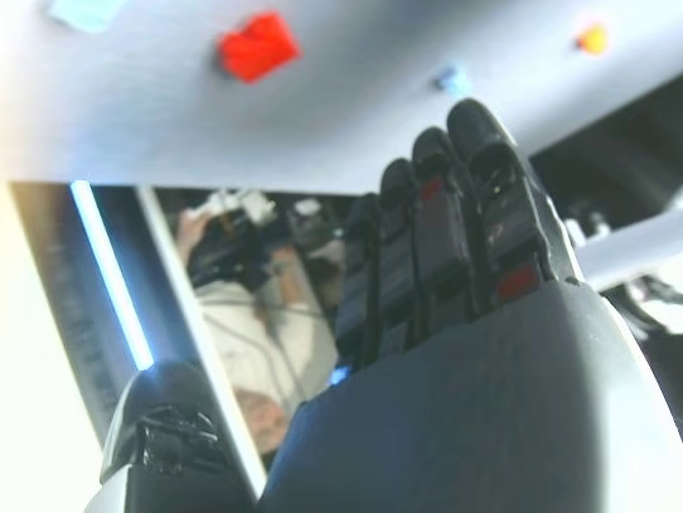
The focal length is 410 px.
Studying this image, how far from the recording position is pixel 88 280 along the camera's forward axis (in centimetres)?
46.8

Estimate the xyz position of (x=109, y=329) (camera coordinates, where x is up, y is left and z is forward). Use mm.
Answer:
(-79, 248, 461)

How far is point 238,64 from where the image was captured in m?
0.21

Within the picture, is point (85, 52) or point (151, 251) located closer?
point (85, 52)

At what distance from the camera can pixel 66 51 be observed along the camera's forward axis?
0.18 meters

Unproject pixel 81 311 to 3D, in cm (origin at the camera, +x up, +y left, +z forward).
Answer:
(-5.9, 27.2, 45.3)

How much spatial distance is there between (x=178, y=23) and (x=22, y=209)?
38.0 centimetres

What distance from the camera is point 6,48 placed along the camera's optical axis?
0.17 metres

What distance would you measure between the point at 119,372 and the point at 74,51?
358 millimetres

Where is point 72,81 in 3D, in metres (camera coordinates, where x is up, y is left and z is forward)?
(0.078, 0.120, 0.198)

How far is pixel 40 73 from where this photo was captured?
187 mm

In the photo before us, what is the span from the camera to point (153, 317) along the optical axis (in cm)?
50.9

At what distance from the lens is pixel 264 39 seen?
0.673ft

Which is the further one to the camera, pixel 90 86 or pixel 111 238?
pixel 111 238

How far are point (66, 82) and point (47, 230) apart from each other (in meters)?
0.33

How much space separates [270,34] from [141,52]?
0.06 meters

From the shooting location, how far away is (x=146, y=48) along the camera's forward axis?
0.20 meters

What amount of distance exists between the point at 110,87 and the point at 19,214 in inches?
13.18

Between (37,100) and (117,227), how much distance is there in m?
0.35

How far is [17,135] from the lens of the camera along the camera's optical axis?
0.21 metres
